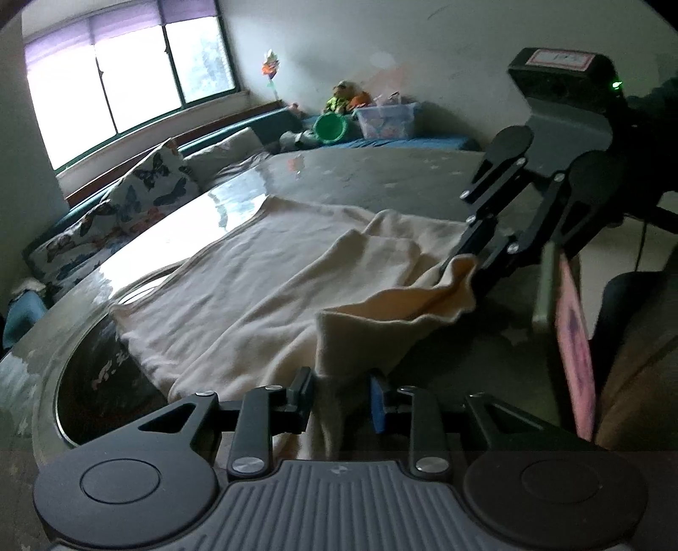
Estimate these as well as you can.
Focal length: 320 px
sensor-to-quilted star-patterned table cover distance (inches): no quilted star-patterned table cover visible
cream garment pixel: (263, 276)
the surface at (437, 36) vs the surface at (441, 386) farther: surface at (437, 36)
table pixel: (382, 178)
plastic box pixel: (386, 121)
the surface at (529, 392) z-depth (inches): 6.0
